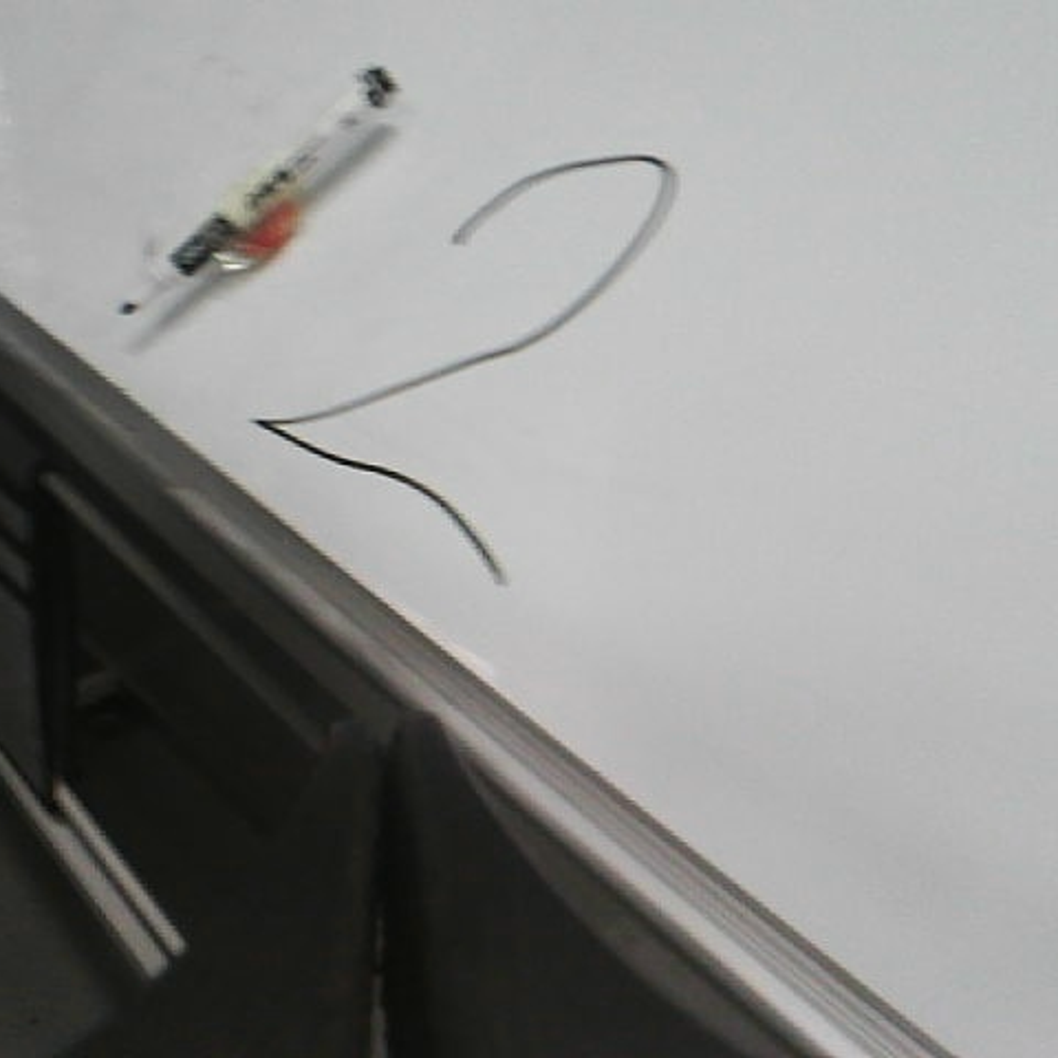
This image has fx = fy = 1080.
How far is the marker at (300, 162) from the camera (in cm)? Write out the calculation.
Physical size ≈ 14.6 cm
Opposite edges: (135, 312), (394, 79)
Size in the image = sqrt((394 - 135)^2 + (312 - 79)^2) = 348 px
Depth = focal length * physical size / size in the image = 1080 * 14.6 / 348 = 45.3 cm
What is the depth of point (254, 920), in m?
0.076
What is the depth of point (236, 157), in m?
0.467
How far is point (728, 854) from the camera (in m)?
0.264
